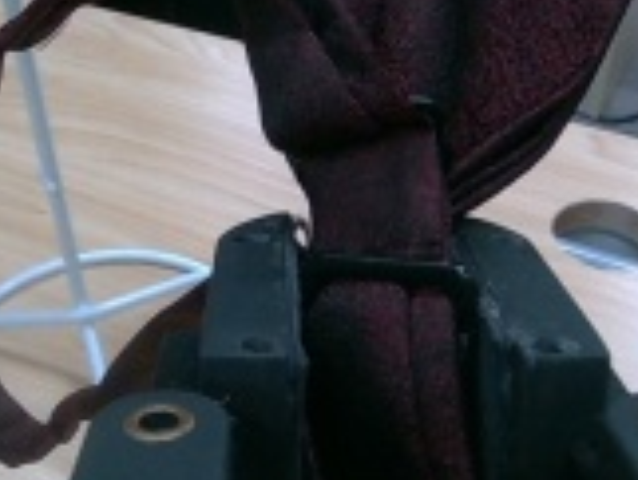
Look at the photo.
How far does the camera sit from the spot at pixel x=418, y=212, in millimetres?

It's about 93 millimetres away.

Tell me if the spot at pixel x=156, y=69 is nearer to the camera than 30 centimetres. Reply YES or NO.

NO

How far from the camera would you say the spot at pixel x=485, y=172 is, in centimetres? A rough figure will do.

10 centimetres, roughly.

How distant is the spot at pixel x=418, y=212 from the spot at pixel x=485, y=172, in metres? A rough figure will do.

roughly 0.01 metres

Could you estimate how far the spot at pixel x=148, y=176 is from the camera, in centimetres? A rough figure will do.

About 43 centimetres from the camera.

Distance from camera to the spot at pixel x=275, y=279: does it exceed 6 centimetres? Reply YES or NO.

YES

